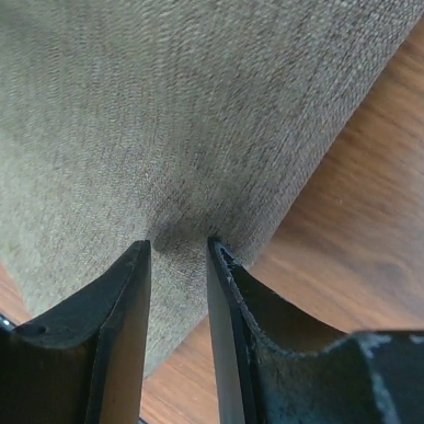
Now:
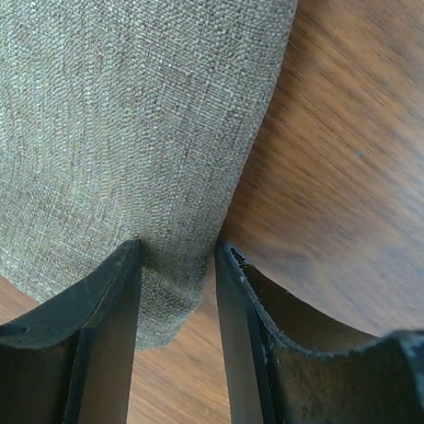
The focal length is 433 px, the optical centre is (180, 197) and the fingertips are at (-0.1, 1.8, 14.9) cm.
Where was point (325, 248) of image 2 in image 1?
[417, 256]
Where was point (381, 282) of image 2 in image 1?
out of view
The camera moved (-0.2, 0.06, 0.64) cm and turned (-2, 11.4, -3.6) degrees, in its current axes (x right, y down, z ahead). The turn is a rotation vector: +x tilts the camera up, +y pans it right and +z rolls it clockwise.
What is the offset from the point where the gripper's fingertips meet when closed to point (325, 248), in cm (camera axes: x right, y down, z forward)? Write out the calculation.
In image 1: (417, 256)
Lens distortion: small, but there's too little parallax to triangulate reliably
Depth ≈ 13.4 cm
Right of the camera = (x - centre x) × depth / focal length = (325 - 180) × 13.4 / 433 = 4.5 cm
Down from the camera = (y - centre y) × depth / focal length = (248 - 197) × 13.4 / 433 = 1.6 cm
From the fingertips = (right, down, depth) - fingertips = (4.5, 1.6, 13.4) - (-0.1, 1.8, 14.9) = (4.6, -0.2, -1.5) cm
Between the fingers? maybe
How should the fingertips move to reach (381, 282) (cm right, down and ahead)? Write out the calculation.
In image 1: out of view, so can't triangulate
Depth ≈ 13.5 cm
Right of the camera = (x - centre x) × depth / focal length = (381 - 180) × 13.5 / 433 = 6.3 cm
Down from the camera = (y - centre y) × depth / focal length = (282 - 197) × 13.5 / 433 = 2.7 cm
From the fingertips = (right, down, depth) - fingertips = (6.3, 2.7, 13.5) - (-0.1, 1.8, 14.9) = (6.4, 0.9, -1.4) cm
Between the fingers? no
